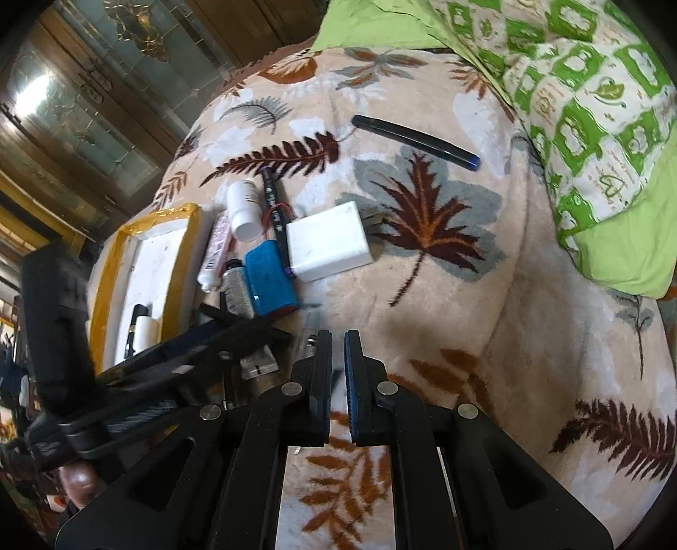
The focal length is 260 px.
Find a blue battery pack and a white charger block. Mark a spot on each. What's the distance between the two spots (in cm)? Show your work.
Blue battery pack: at (273, 296), depth ~ 19.7 cm
White charger block: at (328, 243), depth ~ 18.2 cm
Offset across the image ~ 5.7 cm
Depth offset = 19.7 - 18.2 = 1.5 cm
Straight-line distance = sqrt(offset across the image**2 + depth offset**2) = sqrt(5.7**2 + 1.5**2) = 5.9 cm
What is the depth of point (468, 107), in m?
0.202
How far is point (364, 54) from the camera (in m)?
0.289
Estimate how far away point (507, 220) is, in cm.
14.9
